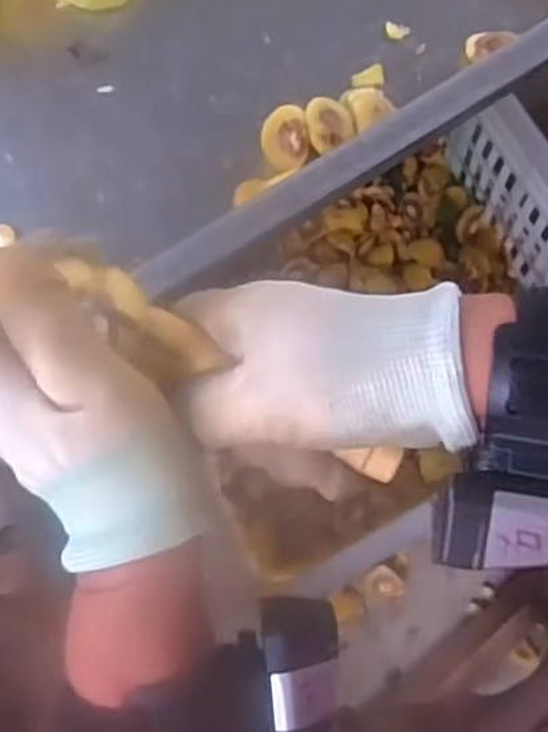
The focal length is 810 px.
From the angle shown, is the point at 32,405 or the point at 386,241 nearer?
the point at 32,405

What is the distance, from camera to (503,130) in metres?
0.623

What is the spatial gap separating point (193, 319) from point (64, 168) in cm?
22.0

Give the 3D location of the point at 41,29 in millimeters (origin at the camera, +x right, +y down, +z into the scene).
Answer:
(-155, -224, 519)

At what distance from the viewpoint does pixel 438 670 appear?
77.5 centimetres

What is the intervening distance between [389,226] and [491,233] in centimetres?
9.3

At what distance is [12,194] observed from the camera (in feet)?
1.592

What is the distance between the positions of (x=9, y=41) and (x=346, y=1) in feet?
0.744

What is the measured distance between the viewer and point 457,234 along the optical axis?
0.724 meters

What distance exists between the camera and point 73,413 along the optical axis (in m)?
0.282

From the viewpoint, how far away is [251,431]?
292 millimetres

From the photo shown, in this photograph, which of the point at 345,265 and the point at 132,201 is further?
the point at 345,265

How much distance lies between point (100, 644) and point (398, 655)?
0.568 metres

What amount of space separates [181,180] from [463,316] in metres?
0.265

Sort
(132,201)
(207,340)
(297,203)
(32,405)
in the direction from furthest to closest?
(132,201)
(297,203)
(207,340)
(32,405)

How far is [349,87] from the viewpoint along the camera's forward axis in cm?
49.0

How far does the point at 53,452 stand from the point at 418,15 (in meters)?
0.376

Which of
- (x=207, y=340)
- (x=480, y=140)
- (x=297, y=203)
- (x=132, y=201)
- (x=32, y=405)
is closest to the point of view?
(x=32, y=405)

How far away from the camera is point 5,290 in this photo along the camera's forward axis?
0.277 metres

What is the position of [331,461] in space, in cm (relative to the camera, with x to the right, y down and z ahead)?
(2.2, 3.5, 31.2)

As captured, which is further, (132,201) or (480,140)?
(480,140)

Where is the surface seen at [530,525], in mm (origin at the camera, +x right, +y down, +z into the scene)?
(82, 50, 269)

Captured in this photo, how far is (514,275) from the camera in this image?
0.728 metres
